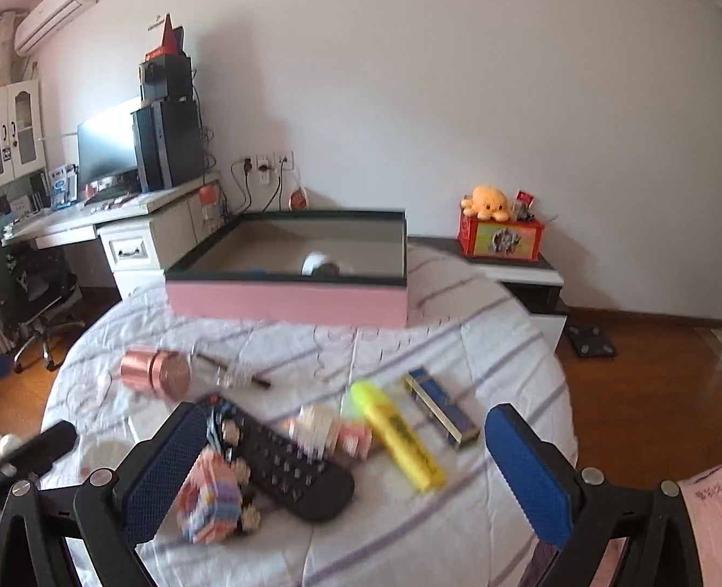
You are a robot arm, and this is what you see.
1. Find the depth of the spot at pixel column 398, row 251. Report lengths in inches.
20 inches
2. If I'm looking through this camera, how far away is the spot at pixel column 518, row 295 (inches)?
47 inches
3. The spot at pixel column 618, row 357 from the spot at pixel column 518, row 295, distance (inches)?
30 inches
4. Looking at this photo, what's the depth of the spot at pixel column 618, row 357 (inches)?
51 inches
